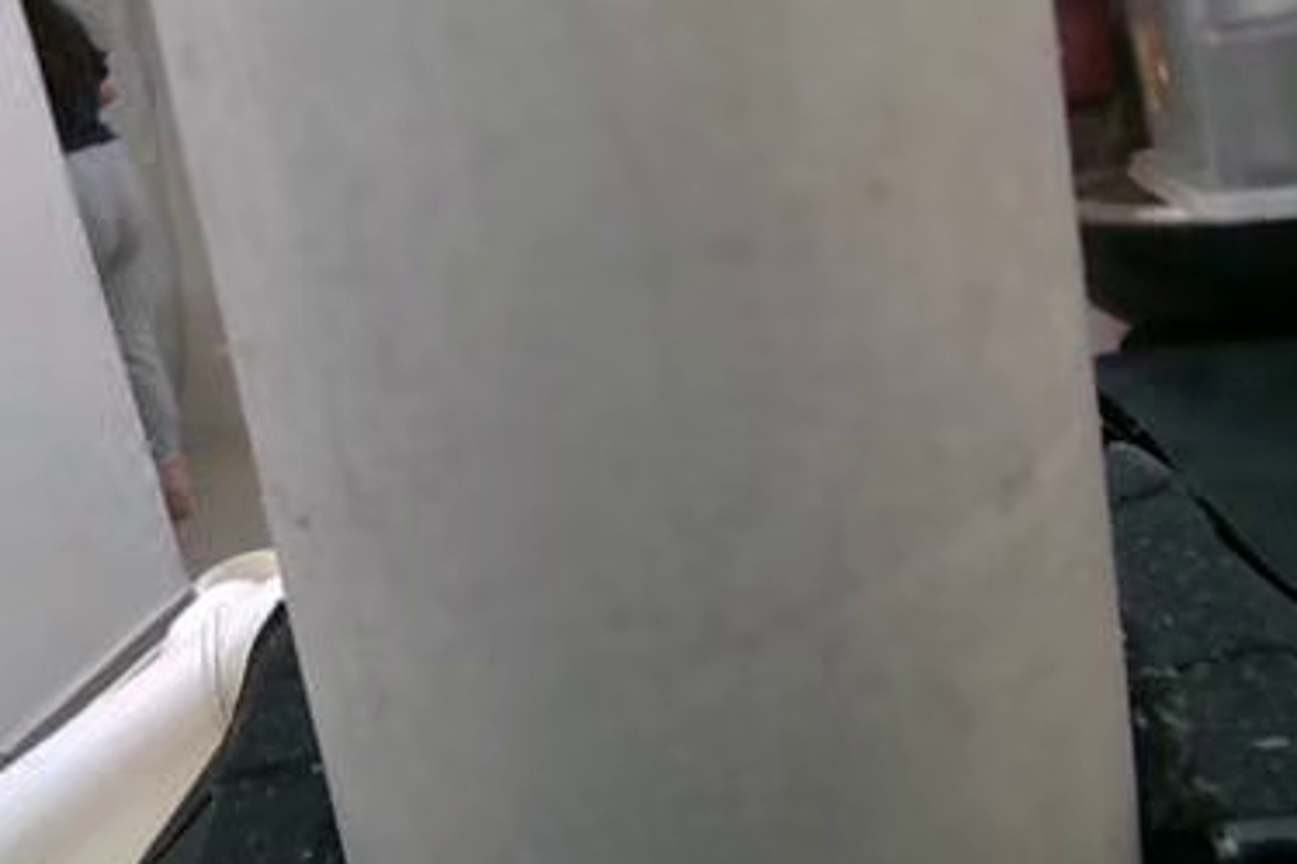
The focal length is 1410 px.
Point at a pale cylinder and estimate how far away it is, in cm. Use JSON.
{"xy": [671, 386], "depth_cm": 5.3}
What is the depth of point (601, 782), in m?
0.054
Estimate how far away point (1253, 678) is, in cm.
6.4
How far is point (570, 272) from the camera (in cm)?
5.3
